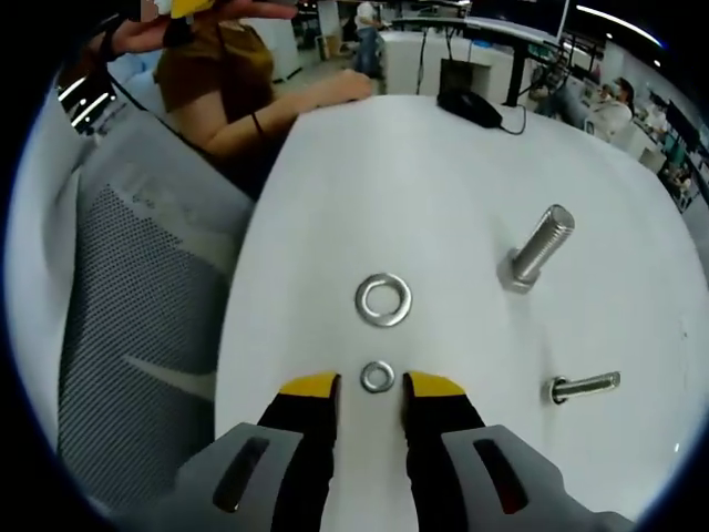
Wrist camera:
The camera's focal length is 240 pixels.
Question: Tell me how far into the scene the point at [310, 284] sits, measured from the camera.
[a] 9.6 centimetres [b] 26.9 centimetres [c] 45.0 centimetres [d] 16.1 centimetres
Answer: [d] 16.1 centimetres

Question: Estimate how far from the lens the point at [504, 128] is.
[a] 114.6 centimetres [b] 53.4 centimetres [c] 24.9 centimetres
Answer: [c] 24.9 centimetres

Question: The point at [201, 108]: less than 60 centimetres from camera?
[a] No [b] Yes
Answer: [b] Yes

Question: From the camera's viewpoint, is the point at [449, 196] closer in than the point at [338, 293]?
[a] Yes [b] No
Answer: [b] No

Question: Depth to the point at [297, 333], please.
[a] 67.4 centimetres [b] 6.7 centimetres [c] 14.4 centimetres [d] 31.1 centimetres
Answer: [c] 14.4 centimetres

Question: What is the depth value of the point at [483, 246]?
[a] 16.2 centimetres [b] 10.3 centimetres [c] 40.4 centimetres [d] 25.6 centimetres
Answer: [a] 16.2 centimetres

Question: Measure the straight-line distance from the point at [483, 246] to the point at [504, 128].
[a] 90.0 centimetres [b] 23.7 centimetres [c] 46.2 centimetres [d] 175.5 centimetres
Answer: [b] 23.7 centimetres

